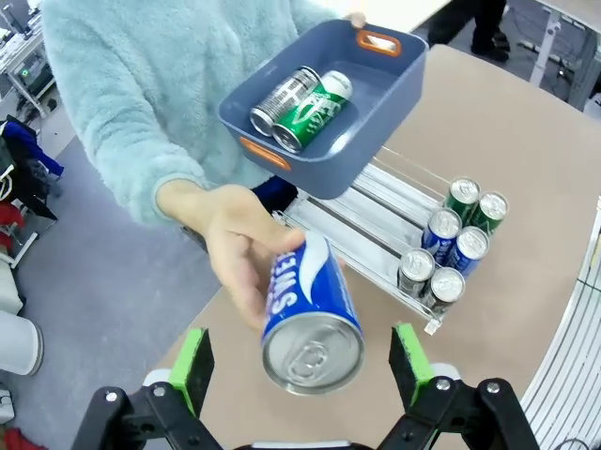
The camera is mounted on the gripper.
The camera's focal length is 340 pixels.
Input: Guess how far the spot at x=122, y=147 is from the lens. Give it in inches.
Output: 14.6
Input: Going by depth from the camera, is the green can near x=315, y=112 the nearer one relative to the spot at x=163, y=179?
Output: Nope.
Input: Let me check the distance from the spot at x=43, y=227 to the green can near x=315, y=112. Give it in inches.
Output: 104.3
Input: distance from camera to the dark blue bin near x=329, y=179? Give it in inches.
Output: 15.4
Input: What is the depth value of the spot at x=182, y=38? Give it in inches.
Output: 16.8
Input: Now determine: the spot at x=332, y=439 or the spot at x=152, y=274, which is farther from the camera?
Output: spot at x=152, y=274
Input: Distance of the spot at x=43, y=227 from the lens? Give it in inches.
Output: 83.1
